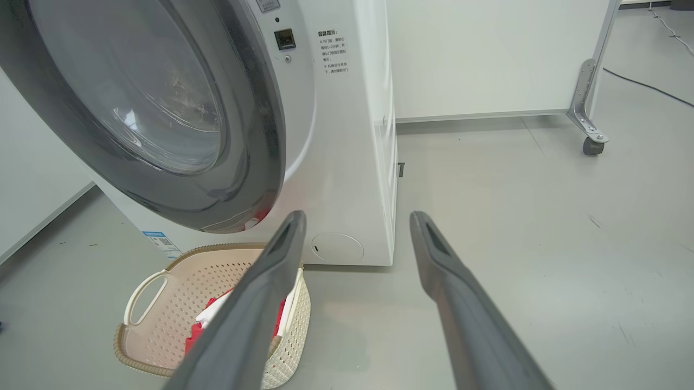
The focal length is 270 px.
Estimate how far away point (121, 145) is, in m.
0.429
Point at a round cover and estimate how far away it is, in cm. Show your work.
Position in the image: (337, 246)
Edges: (311, 247), (363, 249)
Size in the image = sqrt((363 - 311)^2 + (249 - 247)^2) = 52 px
Actual size ≈ 10.8 cm
Depth = focal length * actual size / size in the image = 270 * 10.8 / 52 = 56.1 cm
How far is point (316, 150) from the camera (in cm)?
39.3
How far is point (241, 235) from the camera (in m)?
0.552
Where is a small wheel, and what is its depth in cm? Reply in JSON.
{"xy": [590, 146], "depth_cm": 73.9}
